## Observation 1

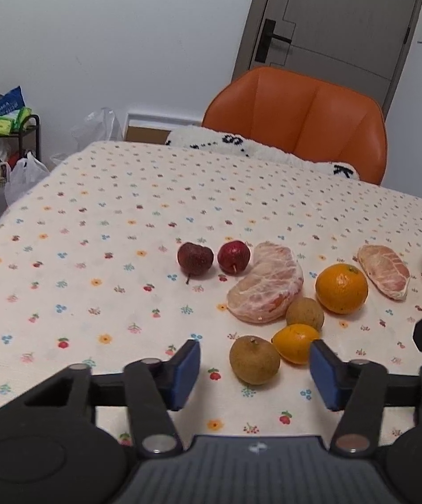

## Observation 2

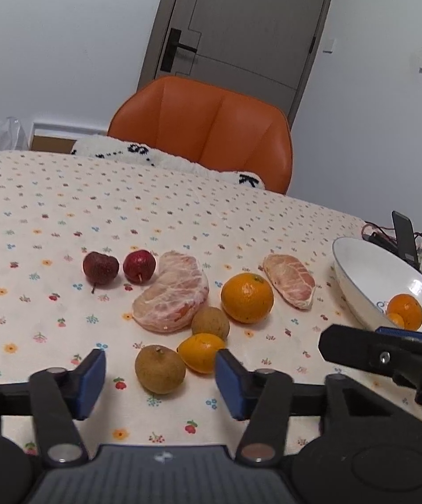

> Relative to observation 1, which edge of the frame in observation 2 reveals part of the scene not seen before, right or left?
right
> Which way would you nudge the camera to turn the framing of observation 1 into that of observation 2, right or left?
right
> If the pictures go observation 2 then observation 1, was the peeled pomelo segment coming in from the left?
yes
